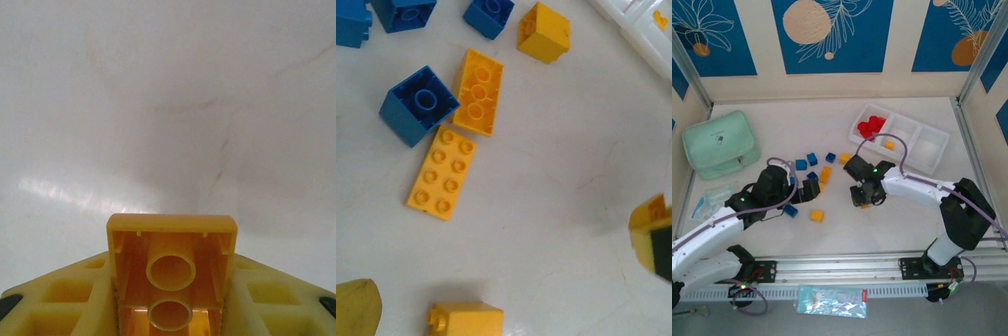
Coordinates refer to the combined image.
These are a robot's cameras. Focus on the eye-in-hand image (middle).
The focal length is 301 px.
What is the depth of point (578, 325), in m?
0.272
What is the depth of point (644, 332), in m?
0.322
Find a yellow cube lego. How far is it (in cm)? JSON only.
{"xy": [465, 332], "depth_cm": 18.4}
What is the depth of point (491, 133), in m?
0.225
